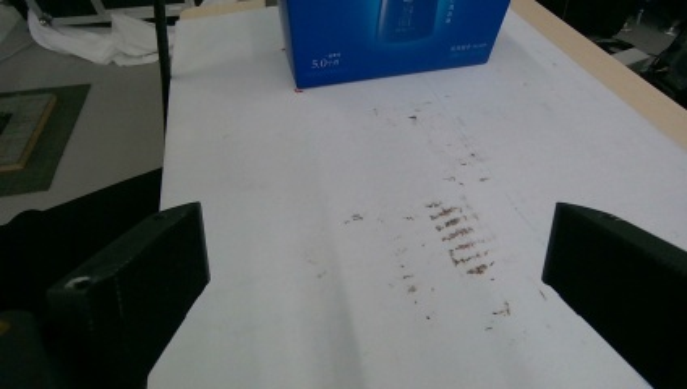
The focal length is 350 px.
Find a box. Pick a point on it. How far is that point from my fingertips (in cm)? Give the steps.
Where the fingertips would meet: at (370, 214), depth ≈ 11.2 cm
Box: at (357, 39), depth ≈ 37.9 cm
Forward = object depth - fingertip depth = 37.9 - 11.2 = 26.7 cm
Right of the fingertips ≈ 0.7 cm
Down from the fingertips ≈ -17.3 cm
Distance = √(forward² + right² + down²) = √(26.7² + 0.7² + (-17.3)²) = 31.8 cm
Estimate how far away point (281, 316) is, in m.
0.25
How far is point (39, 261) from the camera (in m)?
0.38
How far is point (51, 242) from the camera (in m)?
0.39
